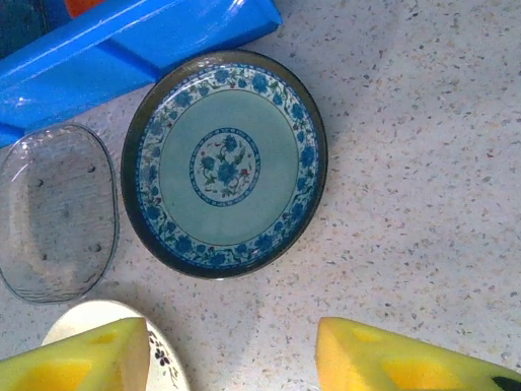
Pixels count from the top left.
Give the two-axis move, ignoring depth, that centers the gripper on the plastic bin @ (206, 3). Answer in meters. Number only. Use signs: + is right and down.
[-0.013, -0.068]
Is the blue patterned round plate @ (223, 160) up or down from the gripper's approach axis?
down
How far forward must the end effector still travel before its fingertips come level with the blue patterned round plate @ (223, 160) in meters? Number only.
0.185
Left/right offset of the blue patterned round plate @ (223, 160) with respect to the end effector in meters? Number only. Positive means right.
-0.004
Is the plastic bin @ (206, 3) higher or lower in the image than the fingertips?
higher
